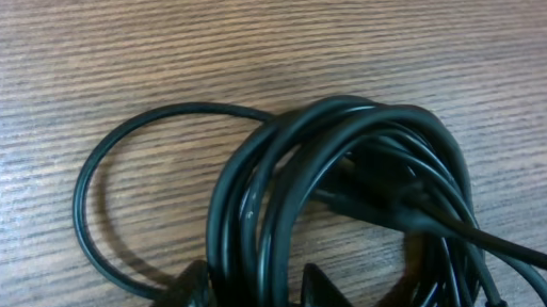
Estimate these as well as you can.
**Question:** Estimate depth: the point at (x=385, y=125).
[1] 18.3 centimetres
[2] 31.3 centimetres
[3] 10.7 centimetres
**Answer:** [3] 10.7 centimetres

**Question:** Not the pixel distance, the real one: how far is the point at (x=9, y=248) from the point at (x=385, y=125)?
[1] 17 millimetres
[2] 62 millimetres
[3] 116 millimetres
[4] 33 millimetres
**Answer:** [3] 116 millimetres

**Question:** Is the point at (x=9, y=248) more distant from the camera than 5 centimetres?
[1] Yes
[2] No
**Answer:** [1] Yes

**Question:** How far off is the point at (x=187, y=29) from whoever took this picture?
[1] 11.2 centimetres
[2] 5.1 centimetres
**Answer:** [1] 11.2 centimetres

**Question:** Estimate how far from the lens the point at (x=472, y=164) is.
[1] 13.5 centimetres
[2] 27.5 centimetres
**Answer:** [1] 13.5 centimetres

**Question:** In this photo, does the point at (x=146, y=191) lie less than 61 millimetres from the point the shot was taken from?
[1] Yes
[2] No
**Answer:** [2] No

